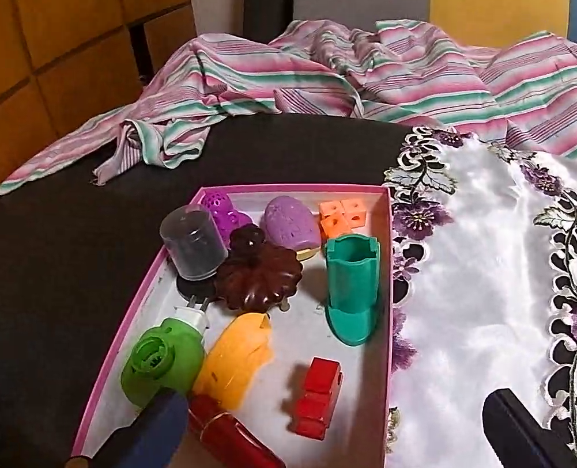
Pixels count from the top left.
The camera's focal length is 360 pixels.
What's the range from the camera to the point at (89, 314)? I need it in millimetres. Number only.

290

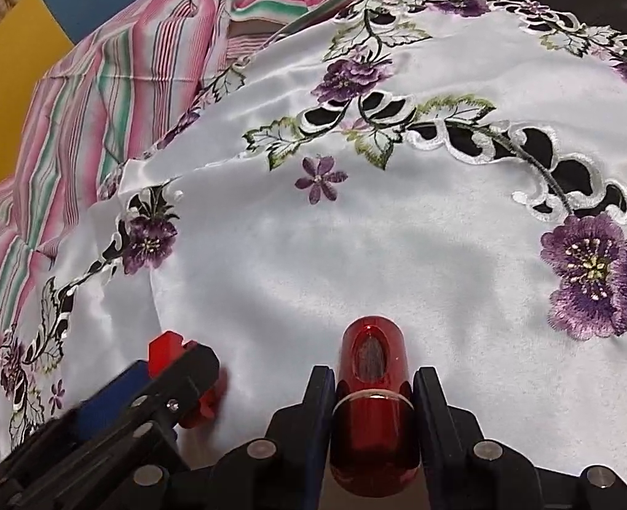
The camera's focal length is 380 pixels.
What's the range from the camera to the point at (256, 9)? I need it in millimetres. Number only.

363

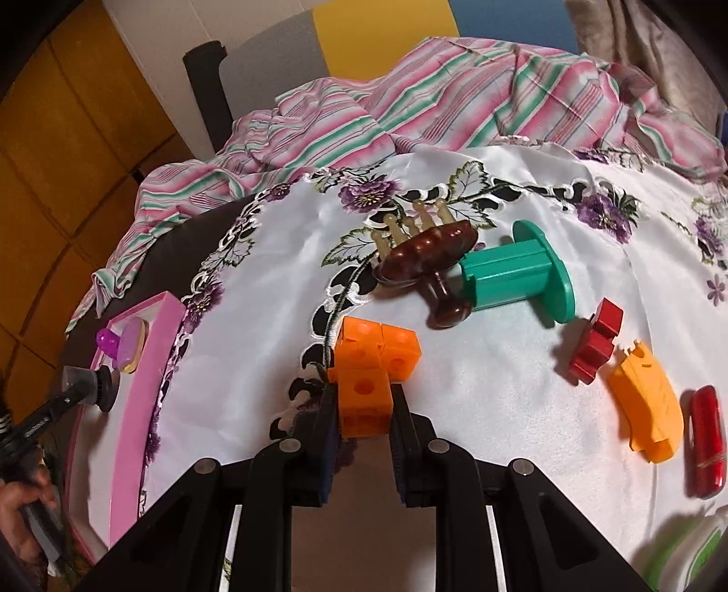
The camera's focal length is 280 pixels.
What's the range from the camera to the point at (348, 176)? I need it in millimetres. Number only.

285

